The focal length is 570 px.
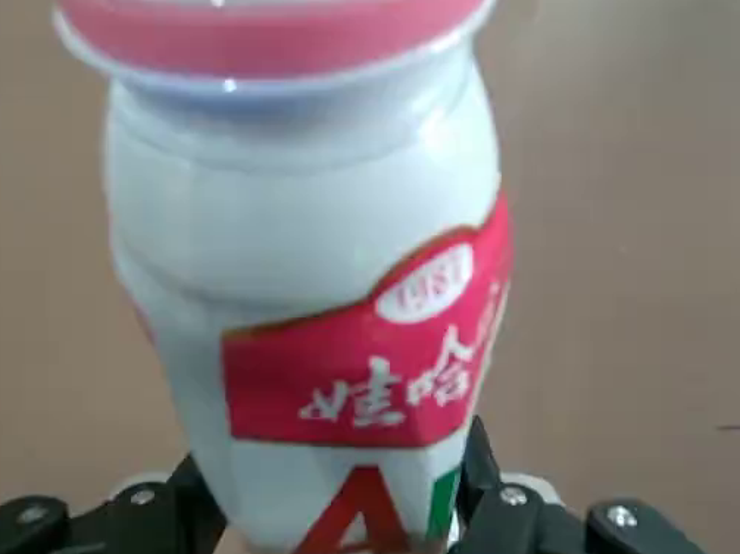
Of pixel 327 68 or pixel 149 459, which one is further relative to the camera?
pixel 149 459

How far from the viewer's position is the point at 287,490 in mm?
86

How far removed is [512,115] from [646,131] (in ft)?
0.244

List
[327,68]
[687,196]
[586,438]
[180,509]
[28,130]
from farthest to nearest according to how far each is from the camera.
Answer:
[28,130] → [687,196] → [586,438] → [180,509] → [327,68]

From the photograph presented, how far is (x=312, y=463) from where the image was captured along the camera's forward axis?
7.9 centimetres

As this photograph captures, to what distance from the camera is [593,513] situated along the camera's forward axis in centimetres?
10.3

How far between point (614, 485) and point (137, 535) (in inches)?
6.36

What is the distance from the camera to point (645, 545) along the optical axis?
92 mm

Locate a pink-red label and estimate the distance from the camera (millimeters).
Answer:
(377, 362), 65 millimeters

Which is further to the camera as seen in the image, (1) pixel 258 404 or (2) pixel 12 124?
(2) pixel 12 124

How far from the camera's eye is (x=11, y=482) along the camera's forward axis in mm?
208

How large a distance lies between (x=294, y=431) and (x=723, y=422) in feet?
0.644

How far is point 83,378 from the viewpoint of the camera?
232 millimetres

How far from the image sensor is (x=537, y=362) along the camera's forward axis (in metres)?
0.227

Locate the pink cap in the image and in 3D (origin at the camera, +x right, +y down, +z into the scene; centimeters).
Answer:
[275, 34], at (-0.8, -2.0, 4.5)

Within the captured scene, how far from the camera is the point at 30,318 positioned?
0.828 feet

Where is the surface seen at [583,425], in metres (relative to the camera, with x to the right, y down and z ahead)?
(0.079, 0.055, 0.210)

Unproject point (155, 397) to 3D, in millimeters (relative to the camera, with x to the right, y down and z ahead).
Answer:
(-84, 47, 226)

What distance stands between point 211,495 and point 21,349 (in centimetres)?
16.5
